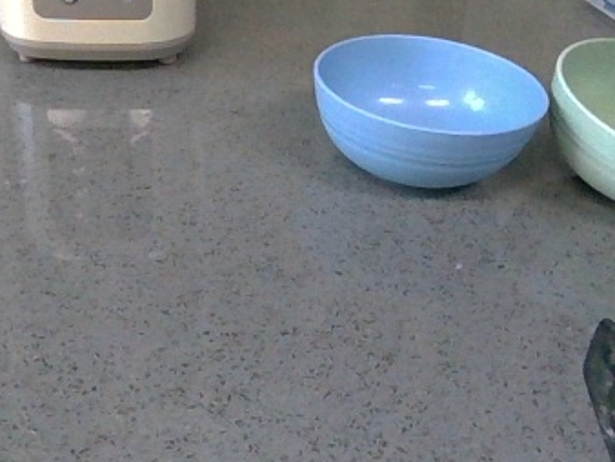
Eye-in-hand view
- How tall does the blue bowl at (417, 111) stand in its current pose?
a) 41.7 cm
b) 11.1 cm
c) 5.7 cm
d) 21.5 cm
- c)
